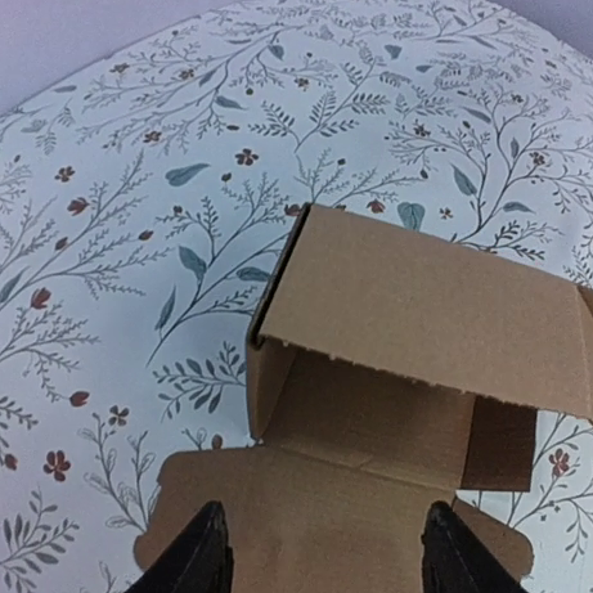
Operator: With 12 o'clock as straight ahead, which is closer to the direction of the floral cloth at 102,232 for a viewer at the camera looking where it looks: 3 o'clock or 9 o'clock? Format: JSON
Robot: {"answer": "9 o'clock"}
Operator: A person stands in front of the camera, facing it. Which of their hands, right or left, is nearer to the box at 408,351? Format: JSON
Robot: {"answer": "left"}
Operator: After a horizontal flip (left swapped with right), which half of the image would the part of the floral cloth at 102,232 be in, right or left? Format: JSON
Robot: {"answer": "right"}
